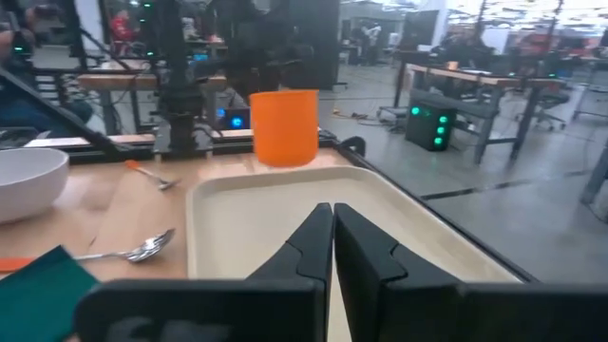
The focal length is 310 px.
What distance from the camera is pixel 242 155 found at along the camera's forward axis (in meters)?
0.73

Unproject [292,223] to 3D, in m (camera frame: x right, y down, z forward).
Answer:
(-0.017, 0.085, 0.470)

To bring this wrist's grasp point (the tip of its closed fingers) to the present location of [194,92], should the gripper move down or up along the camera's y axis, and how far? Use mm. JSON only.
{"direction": "up", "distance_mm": 180}

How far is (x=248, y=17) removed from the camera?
406 millimetres

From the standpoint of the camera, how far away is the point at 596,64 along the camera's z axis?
3812mm

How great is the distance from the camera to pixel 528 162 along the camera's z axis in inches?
131.79

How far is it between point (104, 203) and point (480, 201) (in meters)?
2.66

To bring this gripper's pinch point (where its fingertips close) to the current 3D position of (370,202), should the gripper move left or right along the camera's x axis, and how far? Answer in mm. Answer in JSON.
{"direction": "right", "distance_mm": 109}

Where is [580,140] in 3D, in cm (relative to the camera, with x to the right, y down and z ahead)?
(365.5, -37.2, 398.0)

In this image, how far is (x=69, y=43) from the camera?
1.88 m

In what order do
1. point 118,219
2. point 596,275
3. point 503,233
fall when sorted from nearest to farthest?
point 118,219
point 596,275
point 503,233

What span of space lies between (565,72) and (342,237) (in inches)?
192.74

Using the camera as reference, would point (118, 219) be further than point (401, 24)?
No

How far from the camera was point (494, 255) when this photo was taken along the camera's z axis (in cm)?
40.1

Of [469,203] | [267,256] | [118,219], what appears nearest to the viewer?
[267,256]

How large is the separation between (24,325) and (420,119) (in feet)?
12.50

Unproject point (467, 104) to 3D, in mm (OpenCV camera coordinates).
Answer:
(1783, -699, 3292)

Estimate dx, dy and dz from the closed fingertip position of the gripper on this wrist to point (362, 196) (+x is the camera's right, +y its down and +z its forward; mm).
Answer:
(98, 32, 453)

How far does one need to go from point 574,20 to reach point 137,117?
505.3 cm

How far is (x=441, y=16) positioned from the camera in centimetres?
392.8

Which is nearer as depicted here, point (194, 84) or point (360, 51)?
point (194, 84)

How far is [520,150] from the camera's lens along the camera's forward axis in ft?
12.01

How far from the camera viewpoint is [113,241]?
40.8 centimetres

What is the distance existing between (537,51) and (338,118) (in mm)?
2471

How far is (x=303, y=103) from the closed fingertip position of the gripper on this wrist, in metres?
0.27

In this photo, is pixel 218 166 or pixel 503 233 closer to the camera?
pixel 218 166

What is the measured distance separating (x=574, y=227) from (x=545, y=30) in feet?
7.45
